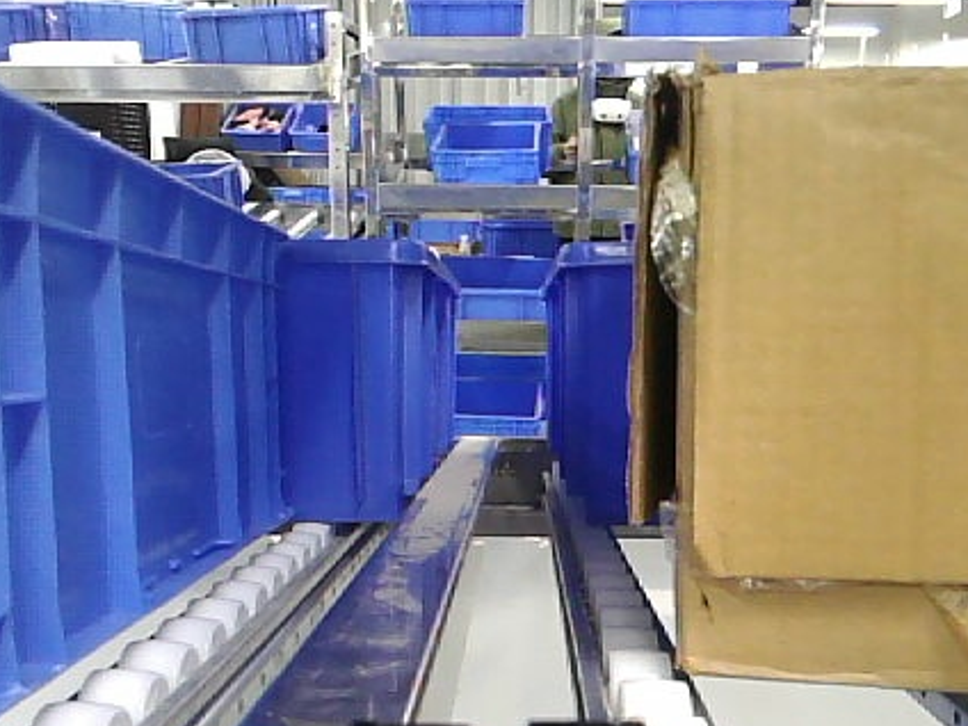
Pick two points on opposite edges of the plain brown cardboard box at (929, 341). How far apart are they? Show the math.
Actual size ≈ 18.7 cm
Edges: (929, 69), (929, 688)
Apparent size = 688 - 69 = 619 px
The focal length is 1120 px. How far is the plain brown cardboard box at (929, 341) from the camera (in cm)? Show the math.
Distance from the camera = focal length · actual size / apparent size = 1120 · 18.7 / 619 = 33.8 cm
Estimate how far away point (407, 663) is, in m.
0.40
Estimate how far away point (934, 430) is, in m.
0.34
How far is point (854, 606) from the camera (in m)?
0.36
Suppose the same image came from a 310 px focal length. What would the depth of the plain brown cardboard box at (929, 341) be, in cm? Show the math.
Distance from the camera = focal length · actual size / apparent size = 310 · 18.7 / 619 = 9.4 cm
